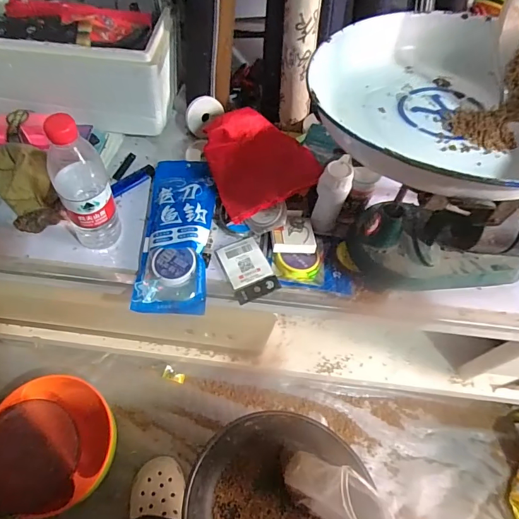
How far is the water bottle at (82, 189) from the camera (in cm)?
49.4
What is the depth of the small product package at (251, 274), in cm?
54.4
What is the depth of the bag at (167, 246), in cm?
56.5
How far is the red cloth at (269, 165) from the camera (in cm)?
59.9
